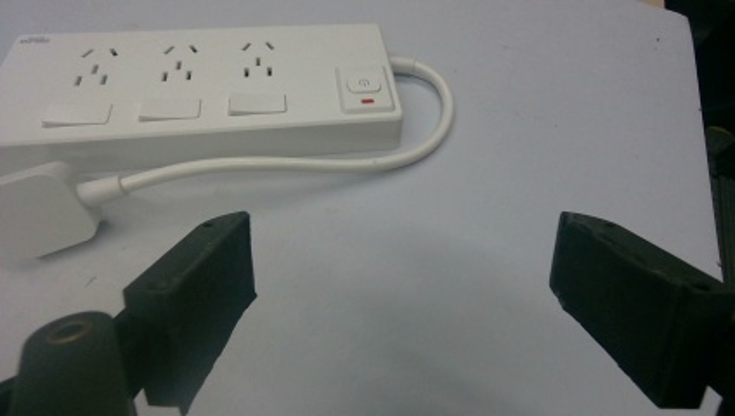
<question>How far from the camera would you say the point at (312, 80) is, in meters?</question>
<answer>0.21 m</answer>
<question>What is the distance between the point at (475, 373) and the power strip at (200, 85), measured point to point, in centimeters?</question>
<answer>20 cm</answer>
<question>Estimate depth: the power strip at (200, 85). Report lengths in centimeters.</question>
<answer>20 cm</answer>
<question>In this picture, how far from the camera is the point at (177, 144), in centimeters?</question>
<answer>19 cm</answer>
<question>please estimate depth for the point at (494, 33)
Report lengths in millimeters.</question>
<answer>287 mm</answer>
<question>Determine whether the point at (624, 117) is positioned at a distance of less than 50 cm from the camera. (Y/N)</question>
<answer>Y</answer>
